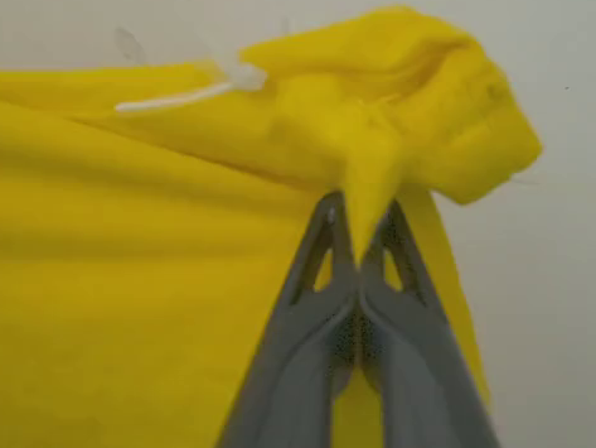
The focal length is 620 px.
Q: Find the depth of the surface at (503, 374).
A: It's 327 mm away.
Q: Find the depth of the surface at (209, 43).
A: It's 247 mm away.
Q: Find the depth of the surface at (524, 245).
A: It's 278 mm away.
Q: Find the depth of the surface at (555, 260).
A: It's 280 mm away.
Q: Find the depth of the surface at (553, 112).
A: It's 239 mm away.
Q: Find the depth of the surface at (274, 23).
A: It's 238 mm away.
